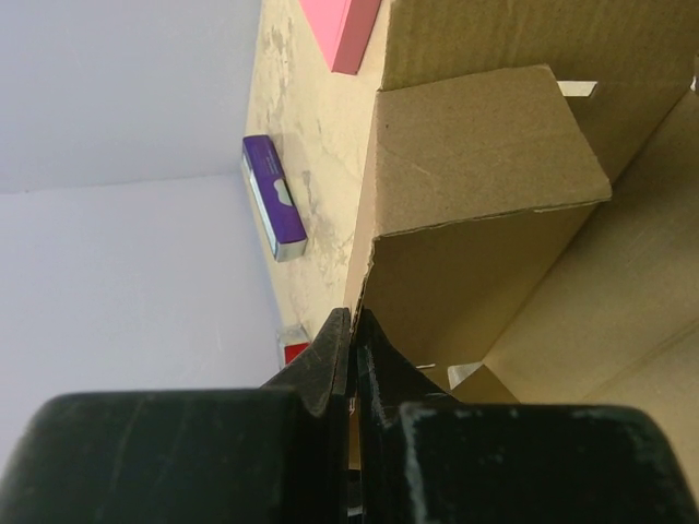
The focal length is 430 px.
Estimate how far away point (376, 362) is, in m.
0.096
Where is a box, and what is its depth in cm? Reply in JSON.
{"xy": [341, 22], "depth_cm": 31.2}
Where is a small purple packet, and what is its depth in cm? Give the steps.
Pixel: (263, 171)
Edge pixels: (255, 202), (288, 191)
Apparent size = √((288 - 255)² + (202 - 191)²) = 35 px
Actual size ≈ 4.9 cm
Depth = focal length · actual size / apparent size = 430 · 4.9 / 35 = 60.2 cm
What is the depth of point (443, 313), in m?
0.198
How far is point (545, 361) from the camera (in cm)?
21.4
